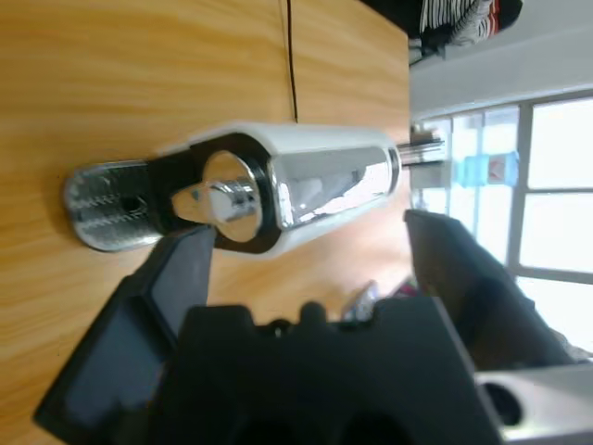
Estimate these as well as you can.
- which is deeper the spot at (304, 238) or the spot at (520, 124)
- the spot at (520, 124)
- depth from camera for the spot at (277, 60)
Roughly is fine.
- roughly 45 cm
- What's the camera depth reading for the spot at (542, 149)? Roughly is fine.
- roughly 195 cm
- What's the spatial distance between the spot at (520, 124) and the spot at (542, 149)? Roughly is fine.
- roughly 24 cm
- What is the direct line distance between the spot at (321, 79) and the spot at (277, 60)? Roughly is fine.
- roughly 12 cm
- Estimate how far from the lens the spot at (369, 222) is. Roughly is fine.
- roughly 76 cm
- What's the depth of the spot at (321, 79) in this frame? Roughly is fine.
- roughly 54 cm
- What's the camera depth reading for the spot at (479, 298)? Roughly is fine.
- roughly 7 cm
